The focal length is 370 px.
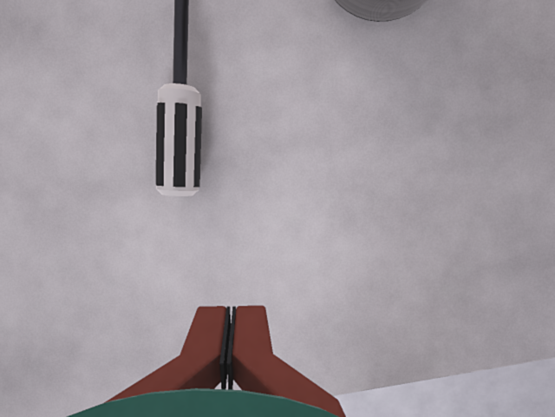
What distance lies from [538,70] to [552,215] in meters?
0.079

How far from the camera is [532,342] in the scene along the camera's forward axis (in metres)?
0.211

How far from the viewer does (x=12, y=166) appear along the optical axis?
0.707 feet

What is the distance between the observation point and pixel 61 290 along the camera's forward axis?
22.2 centimetres

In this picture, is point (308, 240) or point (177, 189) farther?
point (308, 240)

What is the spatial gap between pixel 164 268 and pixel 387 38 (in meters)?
0.181

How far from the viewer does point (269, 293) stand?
21.6cm

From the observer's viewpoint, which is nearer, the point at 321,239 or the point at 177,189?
the point at 177,189

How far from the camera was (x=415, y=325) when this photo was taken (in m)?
0.214

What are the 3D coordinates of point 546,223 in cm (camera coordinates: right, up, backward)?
(15.0, -0.8, -20.4)

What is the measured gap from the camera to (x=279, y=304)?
216 mm

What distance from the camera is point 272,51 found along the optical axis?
0.201 metres

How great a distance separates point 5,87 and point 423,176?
0.801ft

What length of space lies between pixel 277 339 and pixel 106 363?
0.351 ft

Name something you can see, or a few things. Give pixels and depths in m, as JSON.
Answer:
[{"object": "screwdriver", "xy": [179, 120], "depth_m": 0.184}]

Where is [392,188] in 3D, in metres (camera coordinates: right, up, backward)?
(0.065, 0.011, -0.206)

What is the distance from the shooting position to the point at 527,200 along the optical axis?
7.99 inches
